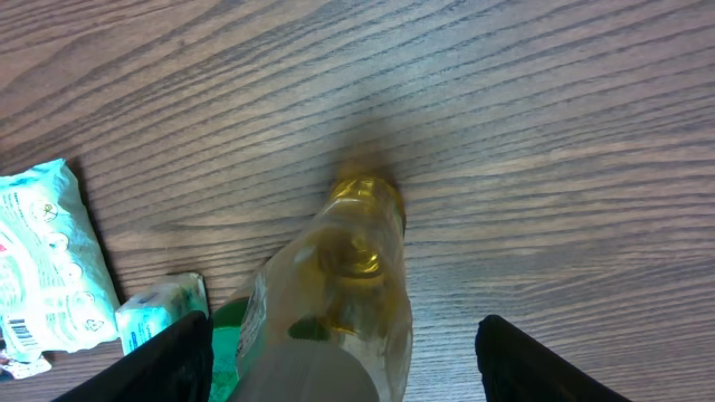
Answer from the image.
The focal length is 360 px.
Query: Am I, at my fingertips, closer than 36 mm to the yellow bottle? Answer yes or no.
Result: yes
